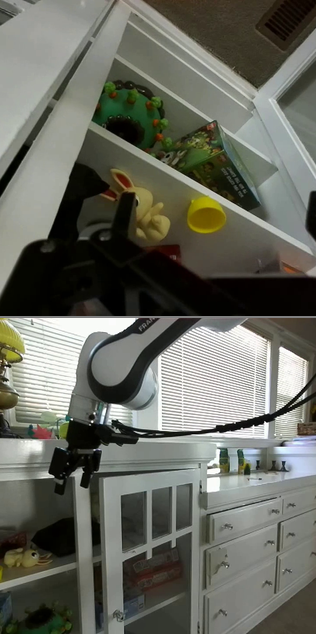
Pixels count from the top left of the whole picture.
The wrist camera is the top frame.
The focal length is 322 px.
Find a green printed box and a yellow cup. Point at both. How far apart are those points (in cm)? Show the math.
Green printed box: pixel (217, 167), depth: about 68.0 cm
Yellow cup: pixel (206, 214), depth: about 50.2 cm
Difference in the image plane: about 8.5 cm
Depth difference = 68.0 - 50.2 = 17.8 cm
Total distance = sqrt(difference in the image plane^2 + depth difference^2) = sqrt(8.5^2 + 17.8^2) = 19.7 cm
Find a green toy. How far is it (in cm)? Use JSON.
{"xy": [125, 107], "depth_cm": 67.2}
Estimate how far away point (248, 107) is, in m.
1.09
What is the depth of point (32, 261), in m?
0.10
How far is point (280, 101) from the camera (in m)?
1.07
